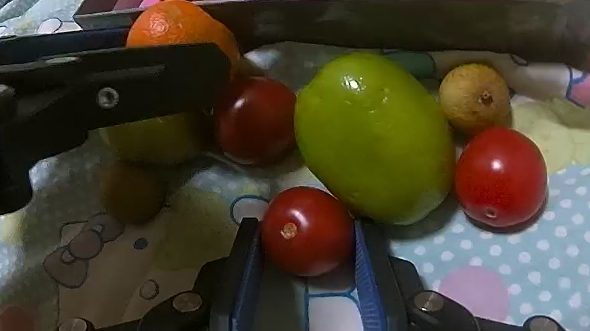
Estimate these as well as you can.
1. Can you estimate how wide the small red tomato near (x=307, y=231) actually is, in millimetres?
I'd estimate 27 mm.
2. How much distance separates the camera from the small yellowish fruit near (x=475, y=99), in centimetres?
10.6 cm from the camera.
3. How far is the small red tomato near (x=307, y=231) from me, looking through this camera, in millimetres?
Depth: 104 mm.
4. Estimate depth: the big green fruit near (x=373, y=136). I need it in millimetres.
That's 99 mm.
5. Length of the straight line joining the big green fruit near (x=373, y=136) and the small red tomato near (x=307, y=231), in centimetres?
About 3.2 cm.
